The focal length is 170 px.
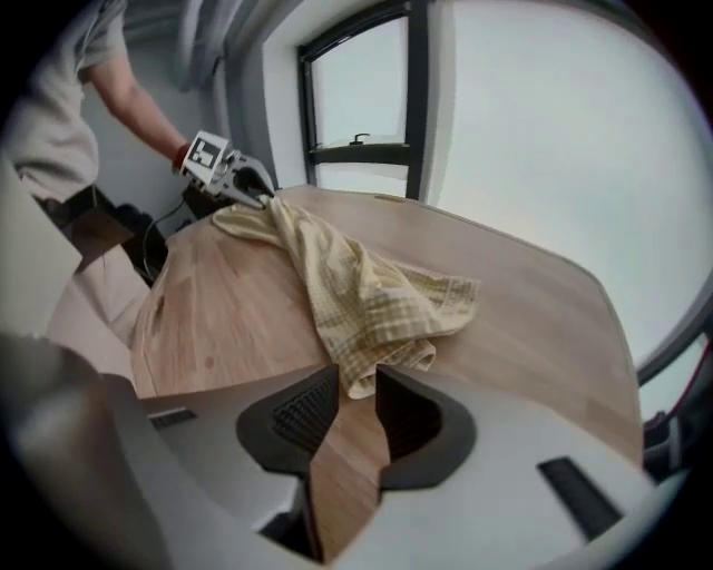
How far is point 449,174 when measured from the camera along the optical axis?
649 millimetres

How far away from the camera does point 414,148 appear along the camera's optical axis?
607mm

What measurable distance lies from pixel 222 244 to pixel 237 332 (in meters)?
0.315

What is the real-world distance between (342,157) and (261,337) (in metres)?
1.182

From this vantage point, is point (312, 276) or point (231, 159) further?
point (231, 159)

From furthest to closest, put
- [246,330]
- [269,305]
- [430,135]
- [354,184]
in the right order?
[354,184], [430,135], [269,305], [246,330]

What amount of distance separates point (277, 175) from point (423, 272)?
1321 millimetres

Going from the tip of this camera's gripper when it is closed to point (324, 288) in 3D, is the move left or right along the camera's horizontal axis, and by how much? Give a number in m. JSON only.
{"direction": "left", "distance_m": 0.031}

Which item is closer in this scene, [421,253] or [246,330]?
[246,330]

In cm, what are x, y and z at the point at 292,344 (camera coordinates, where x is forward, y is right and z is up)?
(15.8, -6.5, -6.4)

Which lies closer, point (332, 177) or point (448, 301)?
point (448, 301)

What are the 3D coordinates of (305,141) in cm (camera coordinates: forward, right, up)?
(103.1, -38.4, 107.0)

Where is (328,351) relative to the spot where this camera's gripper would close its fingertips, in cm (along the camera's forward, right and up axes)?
(4.2, -1.9, -1.2)

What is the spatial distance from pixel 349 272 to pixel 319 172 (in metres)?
1.375

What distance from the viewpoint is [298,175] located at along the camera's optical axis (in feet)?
3.813

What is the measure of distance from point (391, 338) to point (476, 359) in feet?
0.299

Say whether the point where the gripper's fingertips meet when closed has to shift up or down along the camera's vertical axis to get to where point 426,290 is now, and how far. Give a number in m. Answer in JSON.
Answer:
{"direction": "up", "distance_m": 0.043}

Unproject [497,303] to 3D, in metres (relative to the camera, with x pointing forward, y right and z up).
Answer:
(0.180, 0.185, -0.028)

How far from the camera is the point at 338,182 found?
113.5cm

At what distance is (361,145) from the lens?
81.8 centimetres

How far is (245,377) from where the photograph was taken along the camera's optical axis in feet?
0.425

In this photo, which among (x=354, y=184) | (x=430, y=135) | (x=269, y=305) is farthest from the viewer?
(x=354, y=184)

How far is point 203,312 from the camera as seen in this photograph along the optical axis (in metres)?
0.192

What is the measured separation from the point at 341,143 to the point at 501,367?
1.361 meters

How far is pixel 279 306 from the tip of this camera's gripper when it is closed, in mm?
129

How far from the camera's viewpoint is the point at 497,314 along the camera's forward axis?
16.7cm

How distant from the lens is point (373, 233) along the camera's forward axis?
0.338 metres
